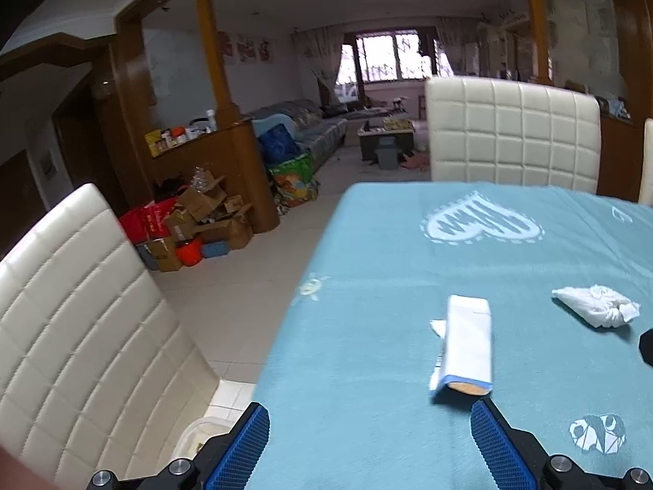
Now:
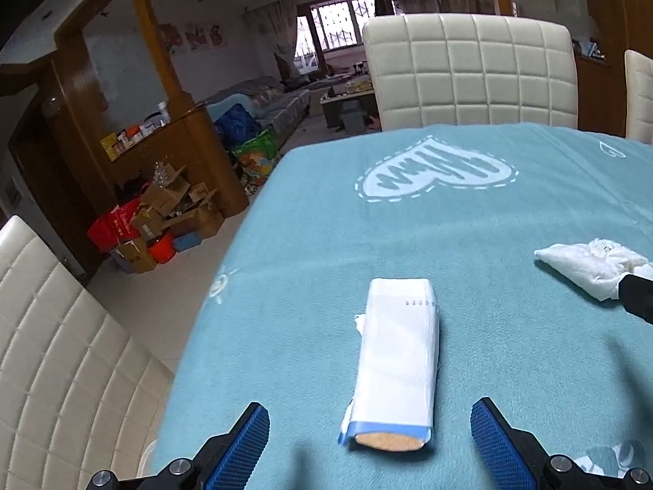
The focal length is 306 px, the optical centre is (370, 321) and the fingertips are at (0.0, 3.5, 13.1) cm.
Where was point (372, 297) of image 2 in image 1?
[451, 306]
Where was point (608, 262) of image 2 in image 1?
[602, 300]
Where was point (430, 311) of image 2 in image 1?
[489, 320]
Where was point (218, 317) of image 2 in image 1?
[315, 311]
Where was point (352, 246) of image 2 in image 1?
[423, 273]
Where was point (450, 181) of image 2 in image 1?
[493, 234]
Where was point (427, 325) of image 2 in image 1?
[487, 327]
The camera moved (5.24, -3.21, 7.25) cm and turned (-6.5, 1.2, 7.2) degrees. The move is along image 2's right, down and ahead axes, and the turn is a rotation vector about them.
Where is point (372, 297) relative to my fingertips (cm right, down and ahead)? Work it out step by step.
Same point in image 1: (451, 306)
Lens distortion: small
Corrected for the turn = (451, 306) rotated by (6.5, -1.2, -7.2) degrees = (441, 261)
Parallax in x = 441 - 372 = 69 px
Pixels from centre = 441 - 370 = 71 px
Depth = (focal length × move right - pixels from centre × move ahead) / parallax = (306 × 5.24 - 71 × 7.25) / 69 = (1603.44 - 514.75) / 69 = 1088.69 / 69 = 15.8 cm
Right of the camera = (x - centre x) × depth / focal length = (372 - 370) × 15.8 / 306 = 0.1 cm
Down from the camera = (y - centre y) × depth / focal length = (297 - 321) × 15.8 / 306 = -1.2 cm
From the fingertips = (right, down, depth) - fingertips = (0.1, -1.2, 15.8) - (0.0, 3.5, 13.1) = (0.1, -4.7, 2.7) cm
Between the fingers? no
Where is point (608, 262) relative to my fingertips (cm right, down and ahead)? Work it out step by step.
Same point in image 1: (602, 300)
Lens distortion: too large to triangulate
Estimated depth ≈ 14.0 cm
Right of the camera ≈ 14.3 cm
Down from the camera ≈ -3.6 cm
From the fingertips = (right, down, depth) - fingertips = (14.3, -3.6, 14.0) - (0.0, 3.5, 13.1) = (14.3, -7.1, 0.9) cm
Between the fingers? no
